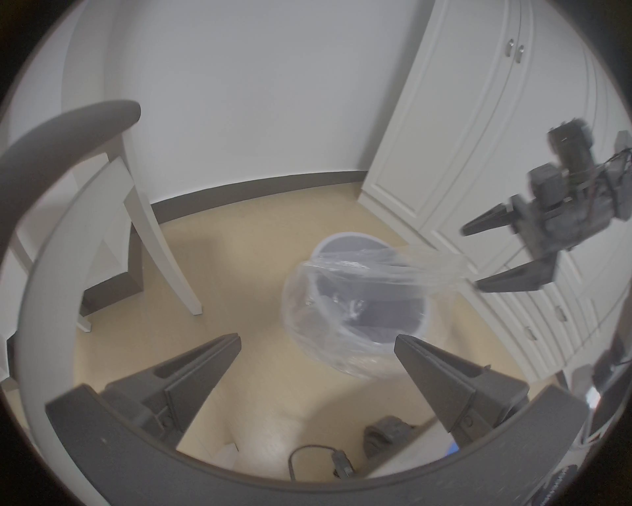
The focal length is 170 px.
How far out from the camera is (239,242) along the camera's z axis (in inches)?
22.17

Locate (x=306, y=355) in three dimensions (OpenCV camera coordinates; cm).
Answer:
(-2.2, 24.9, 37.9)

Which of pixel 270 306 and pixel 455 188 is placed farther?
pixel 455 188

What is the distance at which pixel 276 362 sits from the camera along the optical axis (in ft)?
1.155

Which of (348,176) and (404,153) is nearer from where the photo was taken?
(404,153)

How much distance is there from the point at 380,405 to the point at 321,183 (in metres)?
1.048

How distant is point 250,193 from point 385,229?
27.32 inches

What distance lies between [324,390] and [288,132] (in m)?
0.894

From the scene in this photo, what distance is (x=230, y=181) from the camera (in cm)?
62.4

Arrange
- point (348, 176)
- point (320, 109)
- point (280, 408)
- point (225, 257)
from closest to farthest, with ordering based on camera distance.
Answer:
point (280, 408), point (225, 257), point (320, 109), point (348, 176)

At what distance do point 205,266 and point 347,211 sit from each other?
2.287 feet

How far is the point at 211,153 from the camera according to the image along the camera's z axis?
495 millimetres

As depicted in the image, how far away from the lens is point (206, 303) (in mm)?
396

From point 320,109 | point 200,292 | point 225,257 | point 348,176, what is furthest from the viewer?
point 348,176

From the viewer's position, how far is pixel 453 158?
518 mm

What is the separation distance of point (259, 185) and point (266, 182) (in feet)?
0.127

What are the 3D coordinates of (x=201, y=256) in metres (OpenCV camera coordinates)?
(-0.363, 0.010, 0.483)

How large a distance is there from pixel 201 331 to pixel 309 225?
1.785 feet

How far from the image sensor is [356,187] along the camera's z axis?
1146mm

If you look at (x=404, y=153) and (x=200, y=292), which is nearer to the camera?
(x=200, y=292)

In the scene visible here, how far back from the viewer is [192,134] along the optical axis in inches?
15.92

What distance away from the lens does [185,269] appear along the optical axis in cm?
43.9

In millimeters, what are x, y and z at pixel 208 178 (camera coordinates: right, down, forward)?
(-408, -286, 551)
